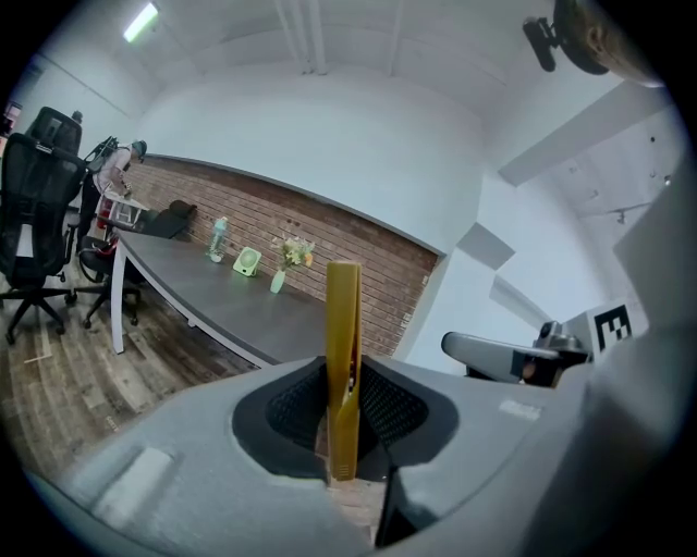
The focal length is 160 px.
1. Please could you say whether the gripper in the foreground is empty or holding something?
Holding something
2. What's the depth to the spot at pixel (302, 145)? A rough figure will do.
105 cm
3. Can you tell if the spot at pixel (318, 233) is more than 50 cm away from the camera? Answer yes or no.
Yes
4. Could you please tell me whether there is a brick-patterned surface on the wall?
Yes, the lower part of the wall has a brick pattern.
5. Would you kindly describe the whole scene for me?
This is a wide fisheye view of an indoor room with pale walls, a brick-patterned lower wall and a wood-look floor. A long dark table holds a few small items, including flowers in a vase, with black office chairs and a person further back on the left. In the foreground, a gripper with dark pads is holding a yellow object.
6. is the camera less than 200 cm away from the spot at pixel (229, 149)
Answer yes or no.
Yes
